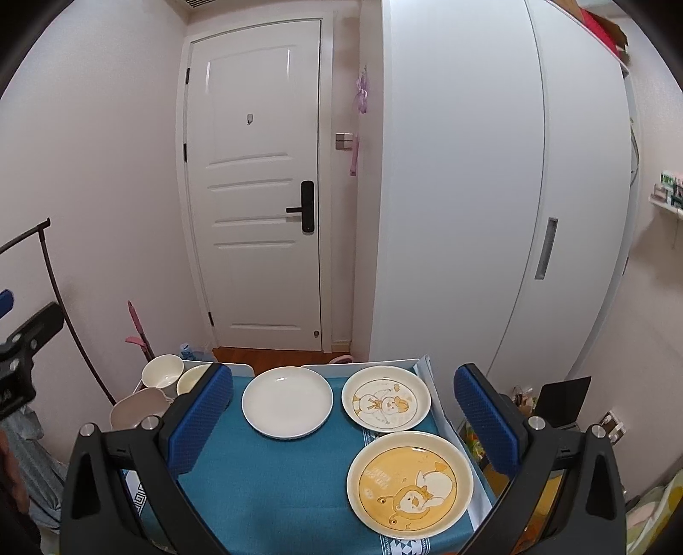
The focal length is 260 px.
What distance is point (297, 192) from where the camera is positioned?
3.791ft

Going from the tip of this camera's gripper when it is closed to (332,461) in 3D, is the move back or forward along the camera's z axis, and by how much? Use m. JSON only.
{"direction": "forward", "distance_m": 0.214}

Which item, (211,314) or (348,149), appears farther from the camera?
(211,314)

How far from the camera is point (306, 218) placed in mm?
1209

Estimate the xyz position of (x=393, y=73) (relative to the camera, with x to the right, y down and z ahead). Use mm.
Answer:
(102, -436, 383)

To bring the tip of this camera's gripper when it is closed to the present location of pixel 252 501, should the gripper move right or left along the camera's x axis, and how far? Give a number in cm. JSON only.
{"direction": "left", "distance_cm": 13.1}

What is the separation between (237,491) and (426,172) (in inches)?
26.56

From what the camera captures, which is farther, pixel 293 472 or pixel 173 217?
pixel 173 217

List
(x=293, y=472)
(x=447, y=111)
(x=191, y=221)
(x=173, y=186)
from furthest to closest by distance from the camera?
(x=191, y=221) > (x=173, y=186) > (x=447, y=111) > (x=293, y=472)

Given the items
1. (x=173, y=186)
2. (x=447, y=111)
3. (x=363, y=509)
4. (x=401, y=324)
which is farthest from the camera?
(x=173, y=186)

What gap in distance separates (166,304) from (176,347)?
23.9cm

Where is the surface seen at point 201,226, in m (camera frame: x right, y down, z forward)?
(-0.738, -0.337, 1.196)

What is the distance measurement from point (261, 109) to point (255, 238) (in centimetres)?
65.0

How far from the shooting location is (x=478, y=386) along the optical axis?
3.35 inches

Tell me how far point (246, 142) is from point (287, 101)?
0.901ft

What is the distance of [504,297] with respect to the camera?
0.654 meters

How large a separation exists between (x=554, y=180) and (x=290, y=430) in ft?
2.785

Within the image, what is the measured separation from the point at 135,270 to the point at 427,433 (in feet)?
3.716

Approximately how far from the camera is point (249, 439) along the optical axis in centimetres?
36.6

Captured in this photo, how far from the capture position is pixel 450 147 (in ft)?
1.520

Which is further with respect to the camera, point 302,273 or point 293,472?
point 302,273

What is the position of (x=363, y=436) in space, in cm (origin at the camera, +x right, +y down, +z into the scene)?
(3.5, 24.4, 38.7)

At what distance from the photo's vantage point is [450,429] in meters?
0.359

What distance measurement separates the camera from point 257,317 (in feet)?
4.808

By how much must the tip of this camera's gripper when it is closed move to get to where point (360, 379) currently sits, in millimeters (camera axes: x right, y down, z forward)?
(33, 136, 357)

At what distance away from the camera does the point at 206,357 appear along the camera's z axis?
102.4cm

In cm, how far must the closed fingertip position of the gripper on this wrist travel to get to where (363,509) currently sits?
28.6
